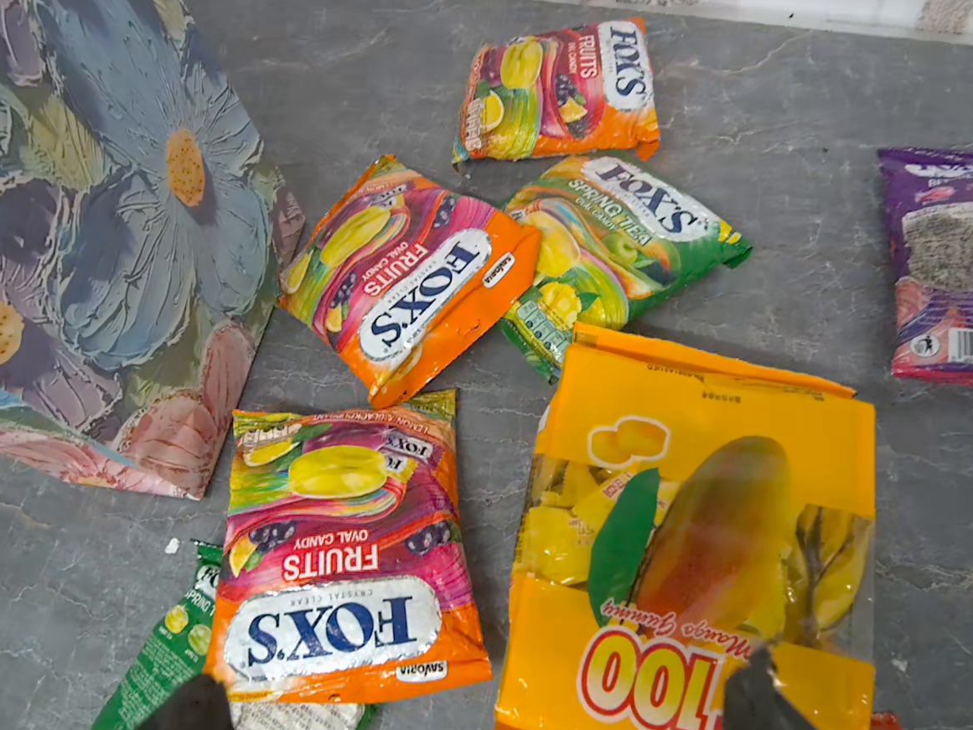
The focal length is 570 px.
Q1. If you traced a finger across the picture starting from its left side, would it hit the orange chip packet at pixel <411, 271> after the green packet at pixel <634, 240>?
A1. no

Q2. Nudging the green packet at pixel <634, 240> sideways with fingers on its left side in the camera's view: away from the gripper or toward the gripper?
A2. away from the gripper

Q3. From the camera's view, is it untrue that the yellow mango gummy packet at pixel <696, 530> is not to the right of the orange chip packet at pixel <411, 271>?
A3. yes

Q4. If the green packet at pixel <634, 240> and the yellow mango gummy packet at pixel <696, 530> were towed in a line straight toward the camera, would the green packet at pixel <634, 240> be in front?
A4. no

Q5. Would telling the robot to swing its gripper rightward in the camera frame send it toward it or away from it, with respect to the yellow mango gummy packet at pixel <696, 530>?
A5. toward it

